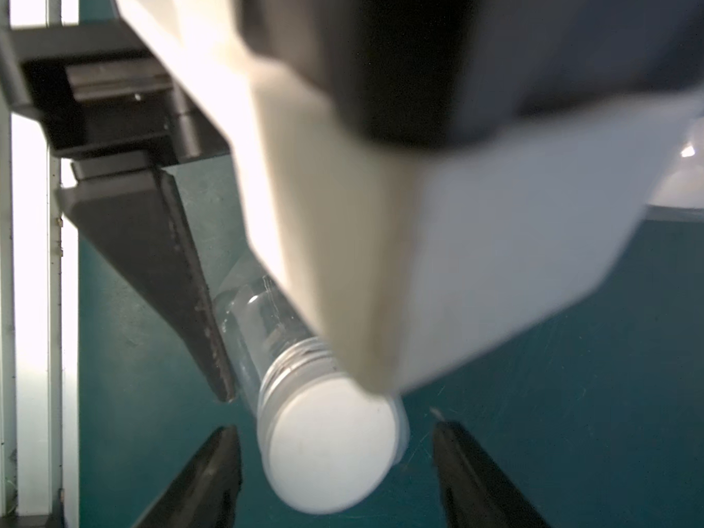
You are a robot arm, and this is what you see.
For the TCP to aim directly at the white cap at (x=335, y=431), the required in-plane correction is 0.001 metres to the right and 0.007 metres up.
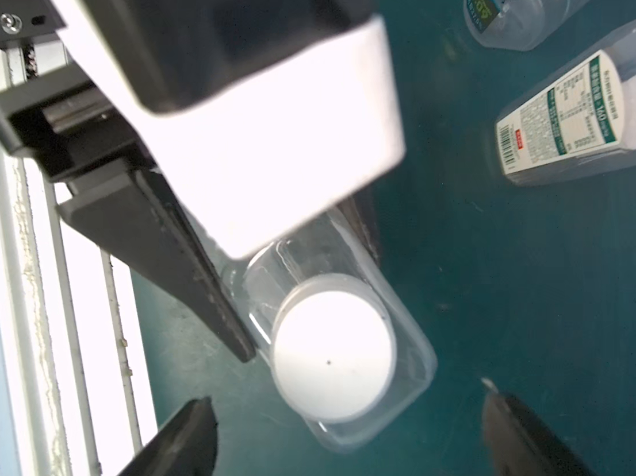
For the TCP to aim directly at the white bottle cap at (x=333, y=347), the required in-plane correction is 0.004 metres to the left and 0.004 metres up.
